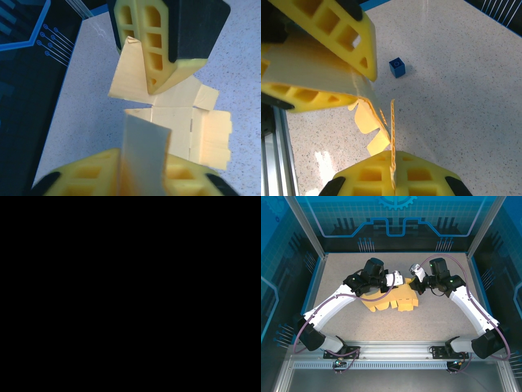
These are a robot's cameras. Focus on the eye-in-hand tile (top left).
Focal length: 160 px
* **the paper box at (143,139) z distance from camera (millimeters):** 69
* **the spot at (113,50) range from camera (millimeters):** 553
* **nearest to cam (the spot at (250,124)|the spot at (123,14)):** spot at (123,14)
* **the spot at (78,132) z-depth (millimeters):** 493
* **closer: the spot at (139,132) or the spot at (31,69):** spot at (139,132)
* **measured depth of the spot at (52,45) (millimeters):** 614
